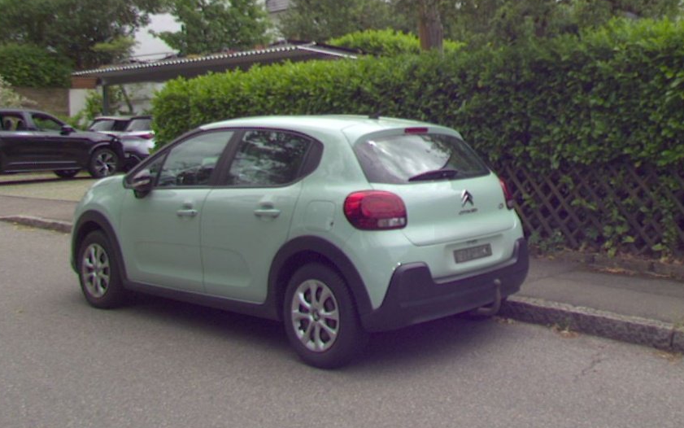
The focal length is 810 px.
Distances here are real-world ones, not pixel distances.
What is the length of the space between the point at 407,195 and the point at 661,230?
3113 mm

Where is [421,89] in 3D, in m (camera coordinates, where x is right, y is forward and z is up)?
(0.87, 8.66, 1.31)

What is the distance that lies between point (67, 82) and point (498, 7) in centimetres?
2467

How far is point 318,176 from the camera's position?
4.96 meters

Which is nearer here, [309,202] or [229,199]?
[309,202]

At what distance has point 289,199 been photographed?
504 cm

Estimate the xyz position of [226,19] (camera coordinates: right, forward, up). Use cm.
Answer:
(-416, 2978, 690)

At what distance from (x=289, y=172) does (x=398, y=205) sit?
1.13 meters

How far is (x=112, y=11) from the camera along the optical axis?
31.1 metres

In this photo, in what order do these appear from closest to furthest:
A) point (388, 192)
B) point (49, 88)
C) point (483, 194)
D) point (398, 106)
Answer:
point (388, 192), point (483, 194), point (398, 106), point (49, 88)

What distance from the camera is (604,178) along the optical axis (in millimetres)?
7115

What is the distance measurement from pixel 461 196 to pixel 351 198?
0.69 metres

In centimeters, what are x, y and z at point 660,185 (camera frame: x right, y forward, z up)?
(275, 675, 23)

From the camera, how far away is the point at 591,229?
7287mm

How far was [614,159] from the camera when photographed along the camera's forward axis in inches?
278

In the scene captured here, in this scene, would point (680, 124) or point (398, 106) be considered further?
point (398, 106)

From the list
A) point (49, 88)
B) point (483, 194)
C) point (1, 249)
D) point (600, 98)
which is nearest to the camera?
point (483, 194)

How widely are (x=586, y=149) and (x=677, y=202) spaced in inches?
36.1

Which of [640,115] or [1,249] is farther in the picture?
[1,249]

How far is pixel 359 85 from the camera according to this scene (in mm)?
9300

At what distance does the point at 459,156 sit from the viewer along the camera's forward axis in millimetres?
5663

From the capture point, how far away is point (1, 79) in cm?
2934

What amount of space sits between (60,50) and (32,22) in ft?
5.90
